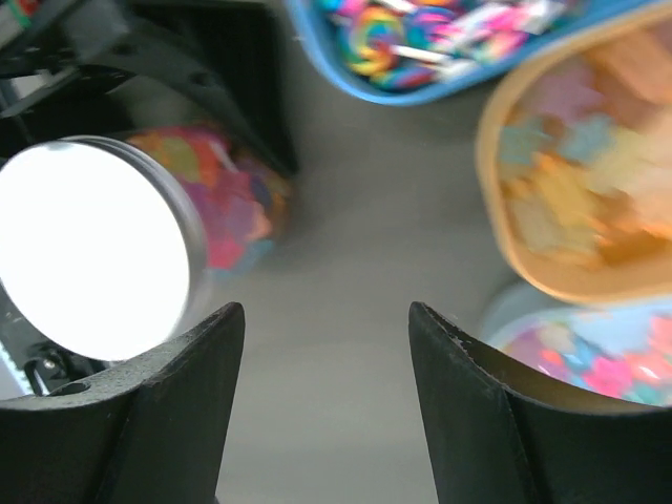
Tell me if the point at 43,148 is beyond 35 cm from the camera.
Nope
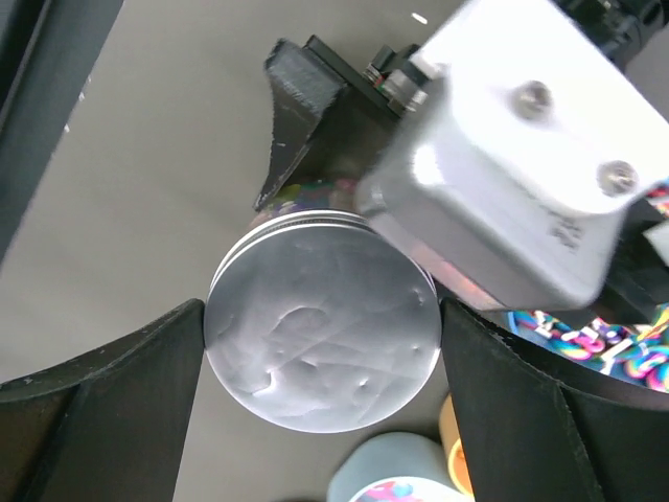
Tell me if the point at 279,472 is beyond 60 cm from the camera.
Nope
